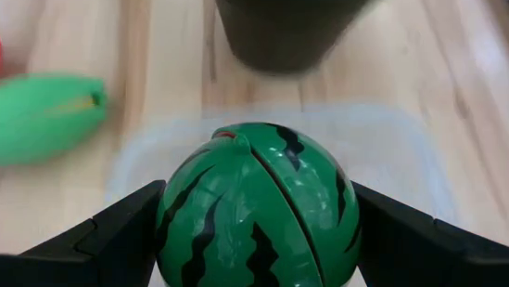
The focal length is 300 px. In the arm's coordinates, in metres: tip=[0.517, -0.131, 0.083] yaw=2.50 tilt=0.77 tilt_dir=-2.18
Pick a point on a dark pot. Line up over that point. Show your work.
Dark pot: at (295, 18)
Spot straight below the gripper: (258, 192)
Error right in the image ≈ 0.021 m
Error up in the image ≈ 0.088 m
Image right, in the arm's axes = (cos(yaw), sin(yaw)) = (cos(2.50), sin(2.50)) = (-0.801, 0.598)
Image up, in the arm's axes = (-sin(yaw), cos(yaw)) = (-0.598, -0.801)
Move = error right × image right + error up × image up = 0.021 × (-0.801, 0.598) + 0.088 × (-0.598, -0.801) = (-0.069, -0.058) m
New position = tip + move = (0.517, -0.131) + (-0.069, -0.058) = (0.448, -0.189) m
Length of the move = √((-0.069)² + (-0.058)²) = 0.090 m
Lined up before moving (within 0.02 m)? 0.090 ≥ 0.02, so no
